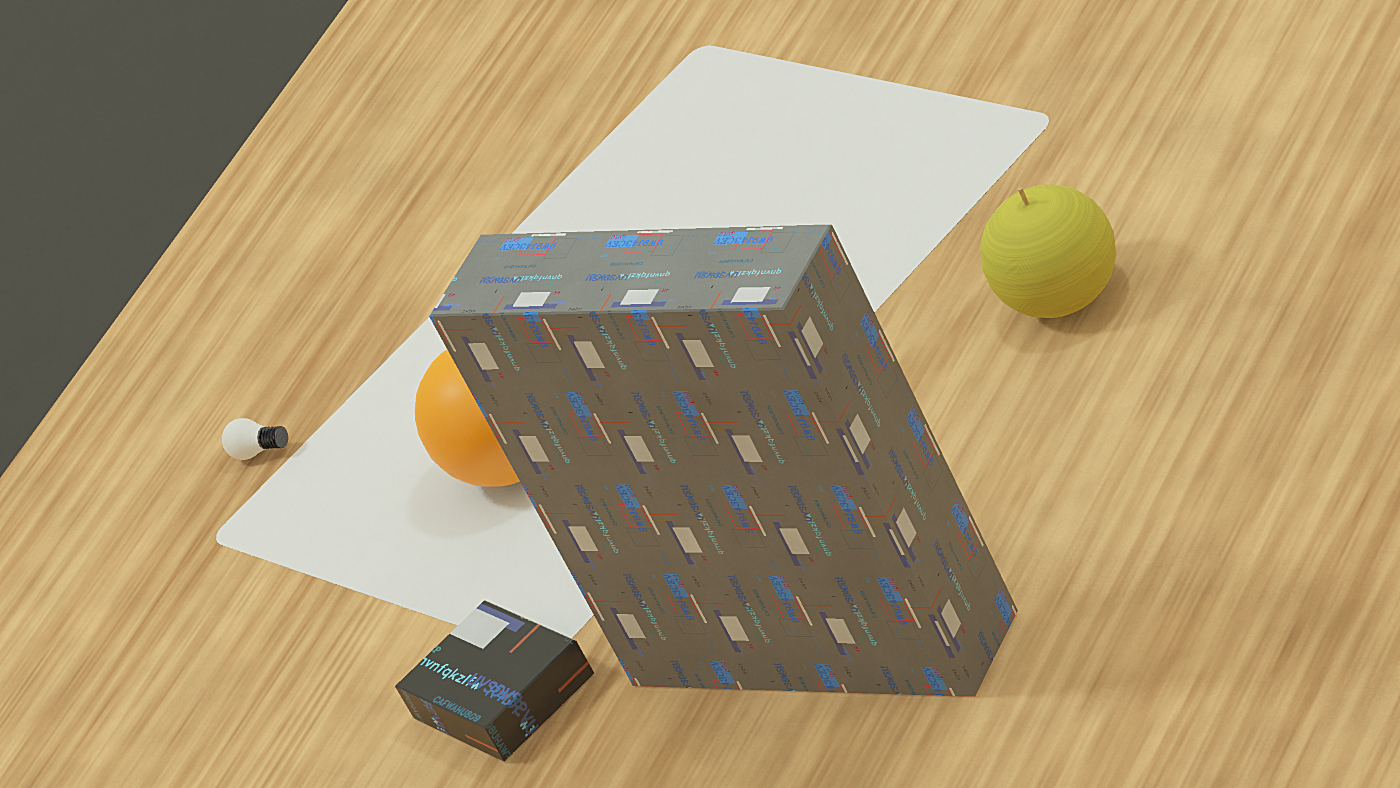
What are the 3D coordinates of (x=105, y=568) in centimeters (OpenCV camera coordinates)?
(-31.1, 9.1, 256.7)

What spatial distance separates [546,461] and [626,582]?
78 mm

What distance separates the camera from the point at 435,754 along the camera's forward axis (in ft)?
7.685

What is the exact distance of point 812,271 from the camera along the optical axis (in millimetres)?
2105

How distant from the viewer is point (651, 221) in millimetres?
2613

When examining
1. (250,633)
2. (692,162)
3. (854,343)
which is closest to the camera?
(854,343)

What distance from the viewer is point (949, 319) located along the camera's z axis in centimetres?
244.5

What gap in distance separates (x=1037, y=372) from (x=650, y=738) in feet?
0.889

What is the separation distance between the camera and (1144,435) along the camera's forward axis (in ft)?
7.598

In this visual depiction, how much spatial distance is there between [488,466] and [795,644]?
26.0cm

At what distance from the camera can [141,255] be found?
4339 mm

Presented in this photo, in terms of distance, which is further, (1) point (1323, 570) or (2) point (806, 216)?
(2) point (806, 216)

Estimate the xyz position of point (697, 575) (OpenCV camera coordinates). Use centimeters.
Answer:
(-0.1, 8.3, 224.1)

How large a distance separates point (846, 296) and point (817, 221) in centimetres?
42.7

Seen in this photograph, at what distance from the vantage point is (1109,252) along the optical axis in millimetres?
2386

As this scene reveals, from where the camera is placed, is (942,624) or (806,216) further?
(806,216)

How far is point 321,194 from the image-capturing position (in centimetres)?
276.3
